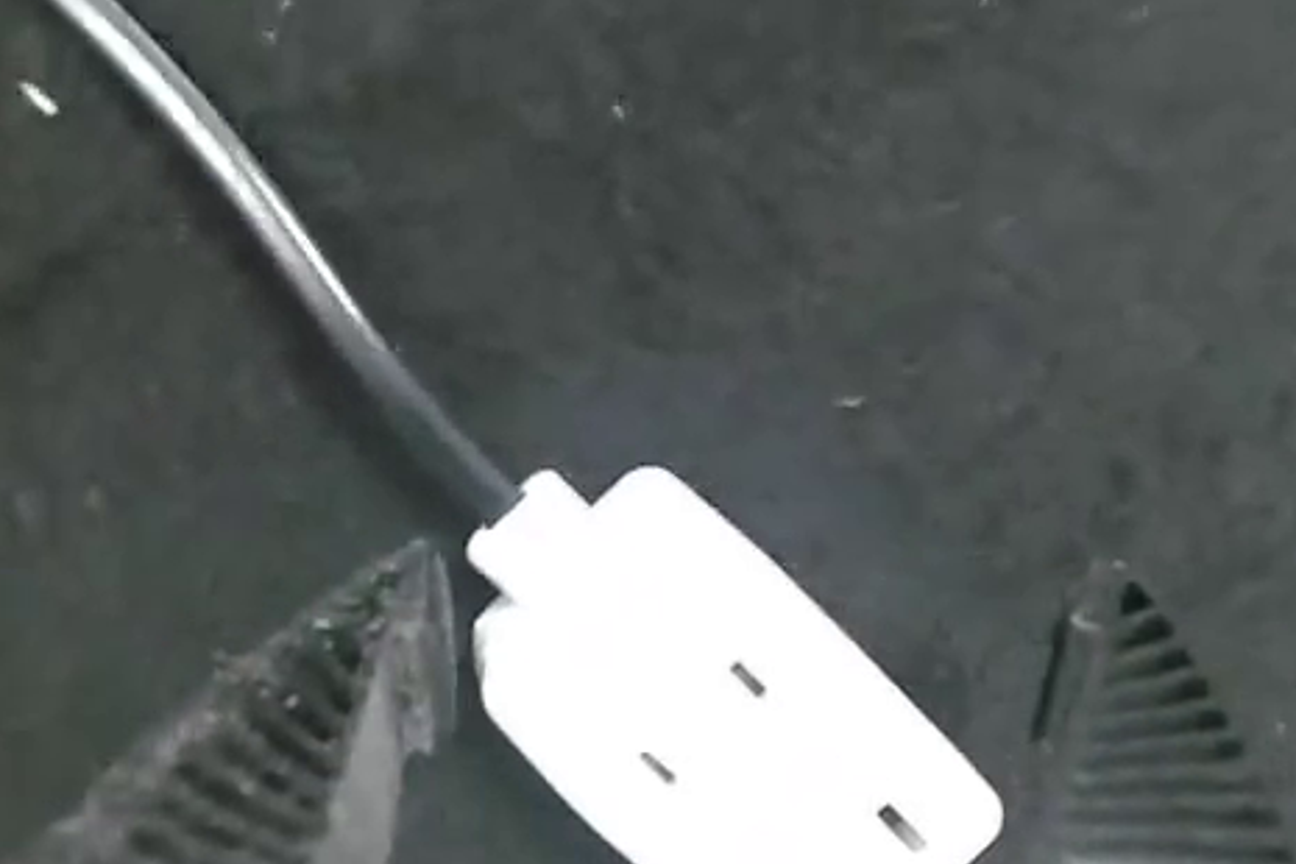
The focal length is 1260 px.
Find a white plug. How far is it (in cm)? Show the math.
Pixel: (664, 675)
Edges: (593, 823), (816, 605)
Size in pixels = √((816 - 593)² + (823 - 605)²) = 312 px
Physical size ≈ 2.9 cm
Distance from the camera = focal length × physical size / size in pixels = 1260 × 2.9 / 312 = 11.7 cm
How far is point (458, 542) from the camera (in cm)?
13.0
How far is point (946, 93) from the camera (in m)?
0.13
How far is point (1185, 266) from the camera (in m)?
0.13
